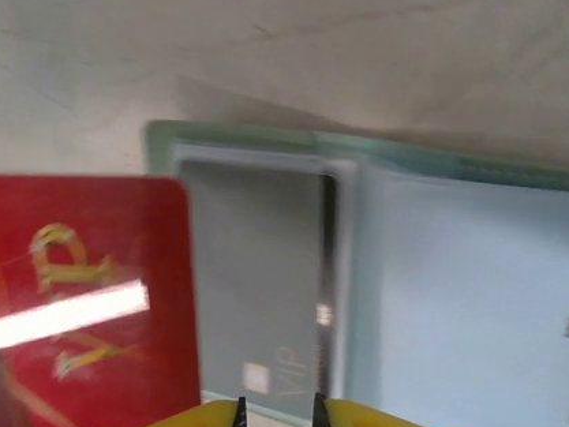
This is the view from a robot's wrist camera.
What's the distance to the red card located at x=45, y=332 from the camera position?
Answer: 9.1 cm
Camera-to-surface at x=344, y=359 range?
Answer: 16.9 cm
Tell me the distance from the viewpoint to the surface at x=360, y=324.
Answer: 16.2 cm
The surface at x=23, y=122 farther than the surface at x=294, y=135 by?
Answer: 9.3 cm
